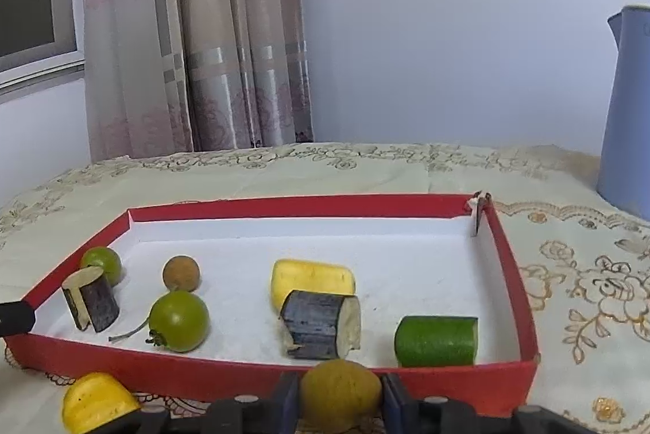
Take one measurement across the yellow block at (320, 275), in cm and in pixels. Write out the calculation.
Real size ≈ 4.8 cm
Edge pixels: (270, 288), (349, 269)
Size in pixels = √((349 - 270)² + (288 - 269)²) = 81 px
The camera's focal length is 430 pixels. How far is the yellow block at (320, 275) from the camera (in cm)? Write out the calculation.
Distance = focal length · real size / size in pixels = 430 · 4.8 / 81 = 25.5 cm
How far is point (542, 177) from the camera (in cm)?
46.6
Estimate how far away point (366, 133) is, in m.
1.246
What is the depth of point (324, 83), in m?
1.252
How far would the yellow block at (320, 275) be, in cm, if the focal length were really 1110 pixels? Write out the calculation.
Distance = focal length · real size / size in pixels = 1110 · 4.8 / 81 = 65.8 cm
